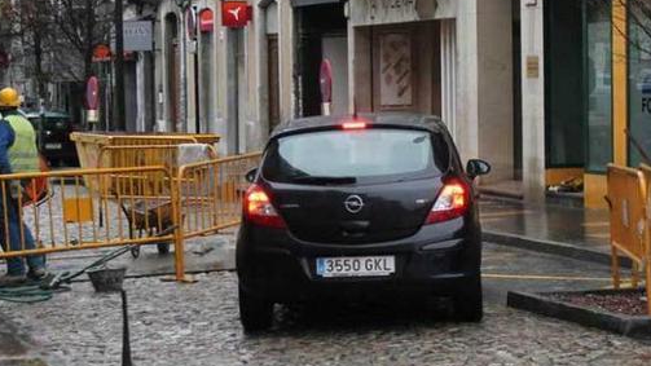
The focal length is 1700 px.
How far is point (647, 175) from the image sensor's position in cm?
1206

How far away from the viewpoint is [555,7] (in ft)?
80.0

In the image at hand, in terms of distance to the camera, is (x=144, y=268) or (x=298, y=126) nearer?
(x=298, y=126)

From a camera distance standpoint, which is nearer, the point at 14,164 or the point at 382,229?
the point at 382,229

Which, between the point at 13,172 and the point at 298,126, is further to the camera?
the point at 13,172

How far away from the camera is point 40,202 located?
1549 centimetres

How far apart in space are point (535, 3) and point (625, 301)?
12452 millimetres

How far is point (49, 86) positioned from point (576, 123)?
3965 cm

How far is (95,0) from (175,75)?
4318mm

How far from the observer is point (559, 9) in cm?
2440

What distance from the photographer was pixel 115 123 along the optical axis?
41834 mm

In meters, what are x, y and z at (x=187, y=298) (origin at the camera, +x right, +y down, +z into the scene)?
(-1.18, 0.98, 14.44)

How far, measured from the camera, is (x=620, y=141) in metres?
22.6

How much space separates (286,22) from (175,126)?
10.5 meters

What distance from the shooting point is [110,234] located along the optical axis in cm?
1602

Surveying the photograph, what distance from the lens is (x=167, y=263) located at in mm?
17003

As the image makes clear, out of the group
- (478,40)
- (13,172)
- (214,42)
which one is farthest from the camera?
(214,42)

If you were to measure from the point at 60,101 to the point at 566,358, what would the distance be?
53.3 meters

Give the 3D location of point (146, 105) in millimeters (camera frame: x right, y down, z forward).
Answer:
(-5115, -2225, 48553)

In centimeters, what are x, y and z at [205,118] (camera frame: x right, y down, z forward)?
(-301, -162, 4241)

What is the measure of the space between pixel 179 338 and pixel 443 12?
1683 cm

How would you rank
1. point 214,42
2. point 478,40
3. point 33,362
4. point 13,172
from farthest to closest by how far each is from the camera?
point 214,42 → point 478,40 → point 13,172 → point 33,362

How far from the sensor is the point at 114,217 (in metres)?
16.0
